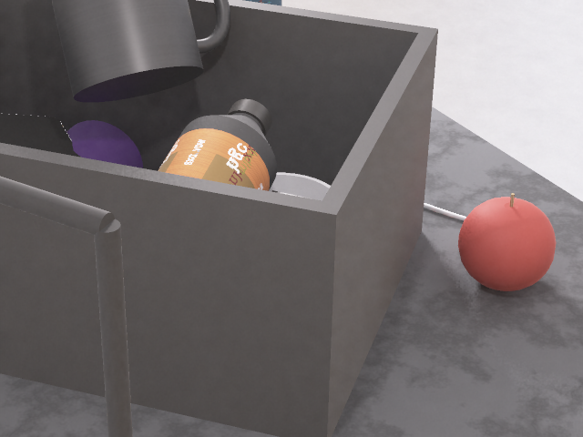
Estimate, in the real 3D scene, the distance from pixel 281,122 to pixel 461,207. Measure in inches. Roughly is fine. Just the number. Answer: 7
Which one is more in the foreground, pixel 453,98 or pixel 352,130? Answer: pixel 352,130
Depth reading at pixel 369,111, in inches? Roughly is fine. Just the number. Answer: 40
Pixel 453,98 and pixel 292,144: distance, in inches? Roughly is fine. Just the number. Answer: 79
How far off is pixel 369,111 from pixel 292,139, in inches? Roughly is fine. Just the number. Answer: 3
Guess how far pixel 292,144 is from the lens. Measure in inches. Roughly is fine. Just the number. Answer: 41
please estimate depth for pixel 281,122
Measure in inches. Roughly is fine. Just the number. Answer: 41
